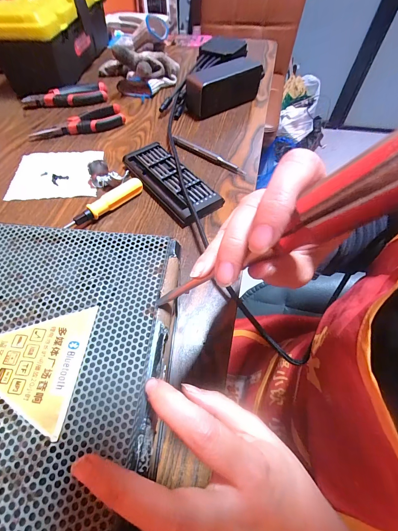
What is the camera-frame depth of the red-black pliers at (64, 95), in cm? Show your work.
Opposite edges: (20, 102), (107, 92)
True size across the line of sight ≈ 17.1 cm
Size in pixels = √((107 − 20)² + (102 − 92)²) = 88 px
Focal length ≈ 270 px
Depth = focal length × true size / size in pixels = 270 × 17.1 / 88 = 52.5 cm
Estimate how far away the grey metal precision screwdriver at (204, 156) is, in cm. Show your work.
Opposite edges: (173, 139), (244, 173)
True size across the line of sight ≈ 12.2 cm
Size in pixels = √((244 − 173)² + (173 − 139)²) = 79 px
Depth = focal length × true size / size in pixels = 270 × 12.2 / 79 = 41.7 cm
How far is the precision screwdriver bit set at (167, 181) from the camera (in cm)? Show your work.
Opposite edges: (139, 149), (205, 216)
True size across the line of sight ≈ 13.1 cm
Size in pixels = √((205 − 139)² + (216 − 149)²) = 94 px
Depth = focal length × true size / size in pixels = 270 × 13.1 / 94 = 37.6 cm
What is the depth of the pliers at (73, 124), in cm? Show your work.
Opposite edges: (29, 140), (120, 109)
True size across the line of sight ≈ 16.6 cm
Size in pixels = √((120 − 29)² + (140 − 109)²) = 96 px
Depth = focal length × true size / size in pixels = 270 × 16.6 / 96 = 46.7 cm
